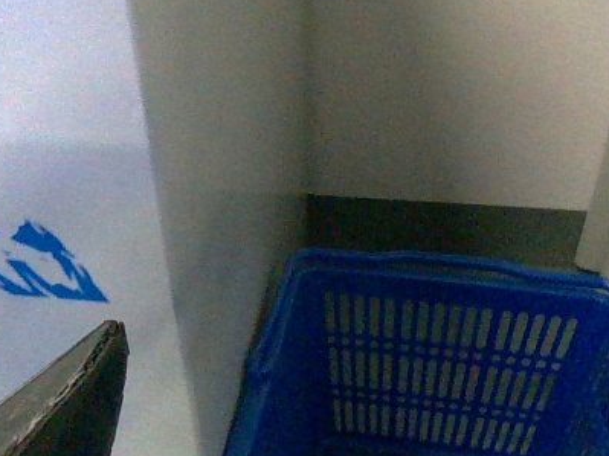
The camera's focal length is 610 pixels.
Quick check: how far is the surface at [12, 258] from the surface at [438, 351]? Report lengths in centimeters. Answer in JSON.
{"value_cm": 48.6}
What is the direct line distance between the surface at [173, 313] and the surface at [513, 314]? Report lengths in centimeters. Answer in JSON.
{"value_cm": 41.5}
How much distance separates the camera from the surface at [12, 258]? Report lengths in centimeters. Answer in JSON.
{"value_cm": 29.6}
